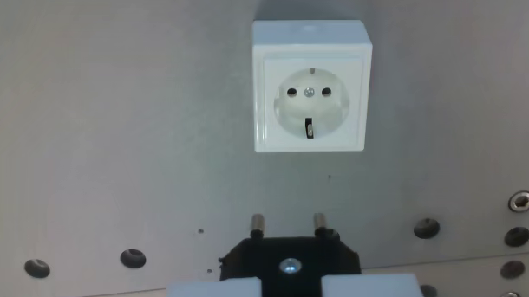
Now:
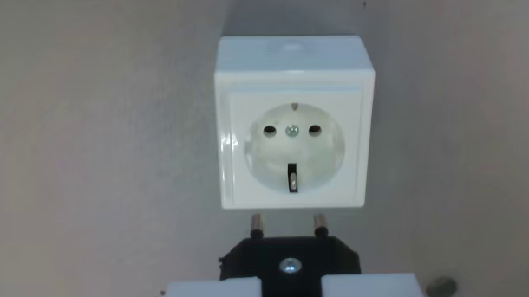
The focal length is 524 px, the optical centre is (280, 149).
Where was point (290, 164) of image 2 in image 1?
[307, 119]
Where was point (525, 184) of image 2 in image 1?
[493, 141]
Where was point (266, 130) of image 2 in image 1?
[289, 92]
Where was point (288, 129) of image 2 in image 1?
[306, 91]
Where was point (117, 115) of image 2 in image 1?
[170, 83]
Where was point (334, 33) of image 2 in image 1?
[341, 18]
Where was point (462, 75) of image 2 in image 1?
[442, 52]
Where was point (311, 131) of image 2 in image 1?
[324, 92]
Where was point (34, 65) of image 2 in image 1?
[107, 42]
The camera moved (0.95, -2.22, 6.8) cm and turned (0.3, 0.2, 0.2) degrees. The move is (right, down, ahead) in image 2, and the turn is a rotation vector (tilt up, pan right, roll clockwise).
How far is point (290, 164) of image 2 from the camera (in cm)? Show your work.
In image 1: (307, 119)
Lens distortion: small
Without the rotation = (307, 119) rotated by (-0.3, -0.2, -0.2) degrees = (305, 122)
Shift in y = 122 - 164 = -42 px
Pixels from centre = 122 - 149 = -27 px
Depth = (focal length × move down - pixels from centre × move ahead) / shift = (524 × (-2.22) - (-27) × 6.8) / (-42) = (-1163.28 - (-183.6)) / (-42) = -979.68 / (-42) = 23.3 cm
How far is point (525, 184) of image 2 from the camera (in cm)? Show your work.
In image 1: (493, 141)
Lens distortion: small
Without the rotation = (493, 141) rotated by (-0.3, -0.2, -0.2) degrees = (491, 143)
Shift in y = 143 - 184 = -41 px
Pixels from centre = 143 - 149 = -6 px
Depth = (focal length × move down - pixels from centre × move ahead) / shift = (524 × (-2.22) - (-6) × 6.8) / (-41) = (-1163.28 - (-40.8)) / (-41) = -1122.48 / (-41) = 27.4 cm
